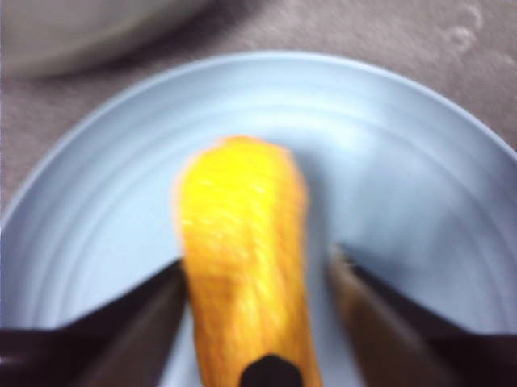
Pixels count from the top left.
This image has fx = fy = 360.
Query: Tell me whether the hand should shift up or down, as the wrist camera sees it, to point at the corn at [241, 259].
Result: Should be up.
